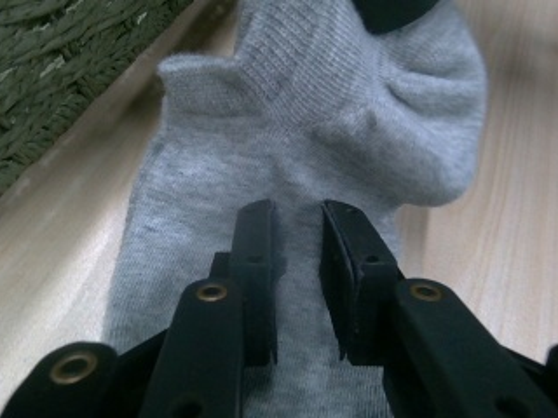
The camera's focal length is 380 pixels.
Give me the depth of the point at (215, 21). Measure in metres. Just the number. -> 0.158
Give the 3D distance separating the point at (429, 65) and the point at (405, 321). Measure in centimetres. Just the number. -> 6.8
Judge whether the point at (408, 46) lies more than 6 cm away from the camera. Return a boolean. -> true
